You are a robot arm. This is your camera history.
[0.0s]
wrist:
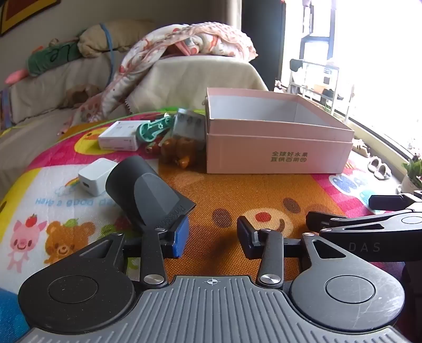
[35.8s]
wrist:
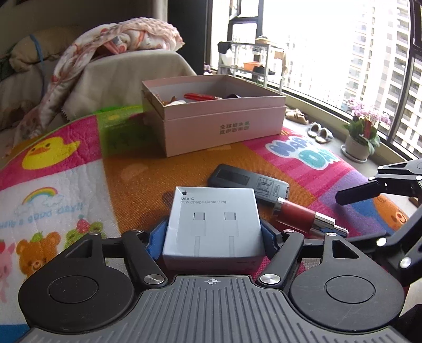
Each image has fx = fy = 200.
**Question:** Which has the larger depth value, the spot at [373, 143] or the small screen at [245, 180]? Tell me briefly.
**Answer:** The spot at [373, 143] is the more distant one.

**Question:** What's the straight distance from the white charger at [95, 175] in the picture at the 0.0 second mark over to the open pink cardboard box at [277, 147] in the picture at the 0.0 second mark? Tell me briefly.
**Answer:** 20.8 cm

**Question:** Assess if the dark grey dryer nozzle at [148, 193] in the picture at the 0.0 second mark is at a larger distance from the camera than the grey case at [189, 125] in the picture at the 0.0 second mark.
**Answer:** No.

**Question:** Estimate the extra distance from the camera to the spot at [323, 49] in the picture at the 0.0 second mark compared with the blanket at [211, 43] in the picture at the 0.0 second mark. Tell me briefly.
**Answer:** Depth difference is 157.5 cm.

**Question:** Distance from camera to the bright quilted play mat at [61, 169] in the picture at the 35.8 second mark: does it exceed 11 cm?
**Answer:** Yes.

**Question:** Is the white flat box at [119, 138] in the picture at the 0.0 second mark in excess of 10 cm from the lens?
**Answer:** Yes.

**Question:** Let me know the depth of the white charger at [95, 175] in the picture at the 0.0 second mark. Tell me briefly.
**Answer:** Around 18.7 cm.

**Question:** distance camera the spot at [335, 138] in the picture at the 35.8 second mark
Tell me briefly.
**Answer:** Its depth is about 164.9 cm.

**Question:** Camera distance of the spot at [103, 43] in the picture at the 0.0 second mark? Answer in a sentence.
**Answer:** The camera is 75.0 cm from the spot at [103, 43] in the picture at the 0.0 second mark.

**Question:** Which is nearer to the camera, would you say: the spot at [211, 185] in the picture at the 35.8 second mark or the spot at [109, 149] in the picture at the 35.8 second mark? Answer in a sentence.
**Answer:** That would be the spot at [211, 185] in the picture at the 35.8 second mark.

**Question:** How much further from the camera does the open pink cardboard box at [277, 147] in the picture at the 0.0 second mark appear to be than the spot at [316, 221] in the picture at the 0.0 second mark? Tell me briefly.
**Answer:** That's about 6.6 cm.

